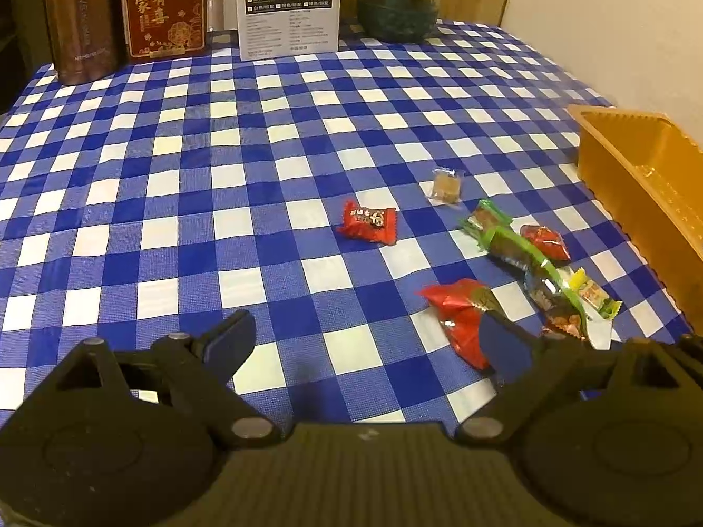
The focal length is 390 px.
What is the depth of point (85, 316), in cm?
19.6
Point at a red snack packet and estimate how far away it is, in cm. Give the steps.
Location: (361, 222)
Edges: (343, 217), (396, 227)
Span in pixels = √((396 − 343)² + (227 − 217)²) = 54 px
True span ≈ 3.9 cm
Depth = focal length × true span ÷ span in pixels = 390 × 3.9 ÷ 54 = 28.2 cm
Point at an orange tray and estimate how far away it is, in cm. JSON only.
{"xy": [636, 177], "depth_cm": 26.5}
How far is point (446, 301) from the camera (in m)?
0.216
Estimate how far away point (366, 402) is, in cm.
19.4
